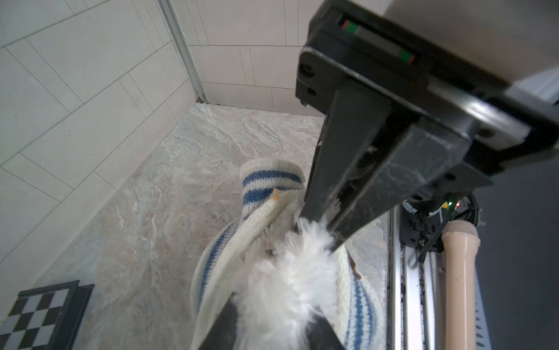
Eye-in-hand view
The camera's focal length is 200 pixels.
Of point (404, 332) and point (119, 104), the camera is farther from point (119, 104).
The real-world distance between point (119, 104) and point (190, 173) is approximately 26.8 cm.
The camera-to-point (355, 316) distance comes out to 10.2 cm.
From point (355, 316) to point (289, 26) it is 66.0 cm.
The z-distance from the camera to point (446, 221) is 38.9 cm.
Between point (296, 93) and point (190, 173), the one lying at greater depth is point (190, 173).
